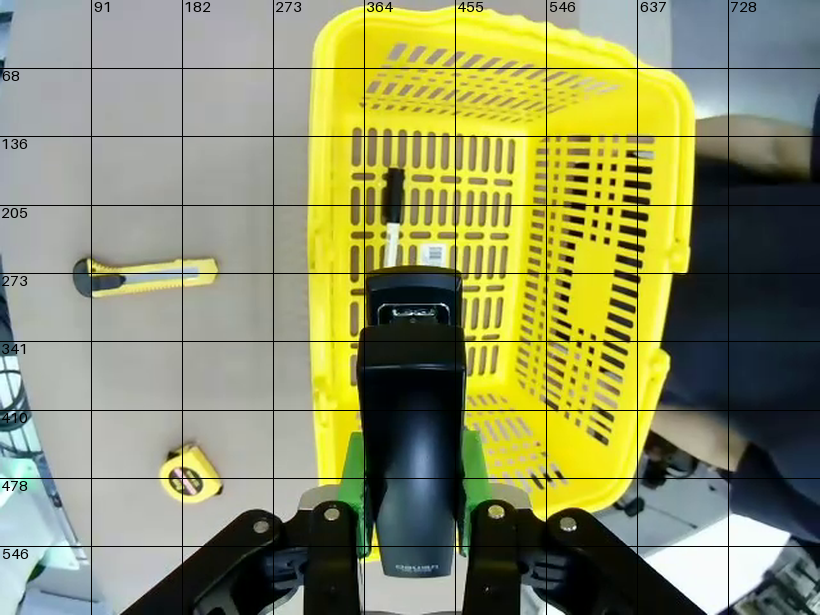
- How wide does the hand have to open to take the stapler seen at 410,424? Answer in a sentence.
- For the stapler seen at 410,424, the width is 2.5 cm.
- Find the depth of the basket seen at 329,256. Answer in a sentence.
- The basket seen at 329,256 sits 23.6 cm from the camera.
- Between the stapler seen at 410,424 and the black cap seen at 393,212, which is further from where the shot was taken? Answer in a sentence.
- From the camera's viewpoint, the farther of the black cap seen at 393,212 and the stapler seen at 410,424 is the black cap.
